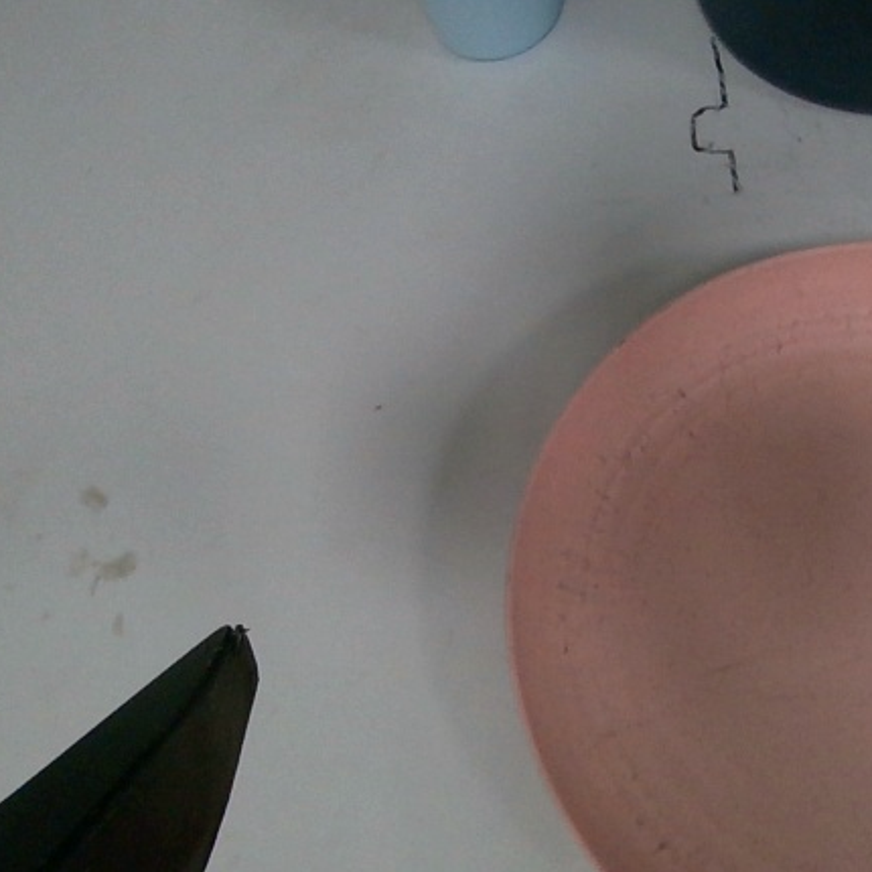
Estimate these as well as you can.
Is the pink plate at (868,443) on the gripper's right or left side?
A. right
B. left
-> A
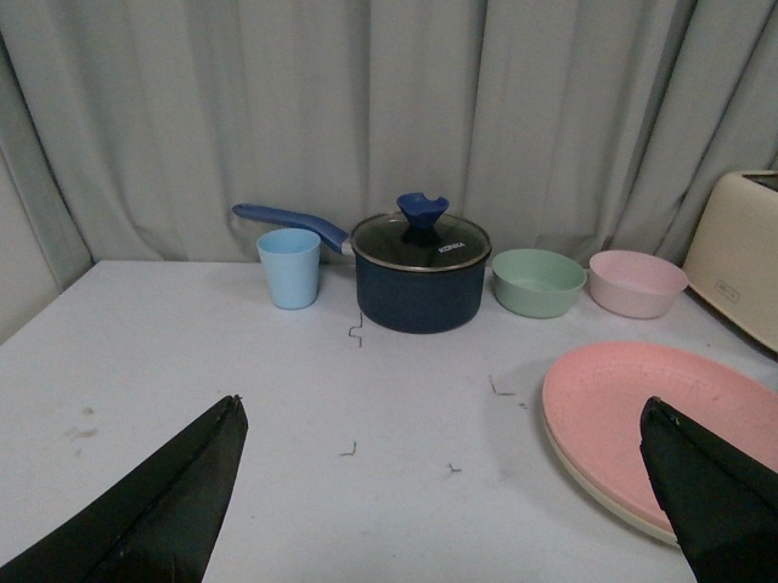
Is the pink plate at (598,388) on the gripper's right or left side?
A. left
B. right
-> B
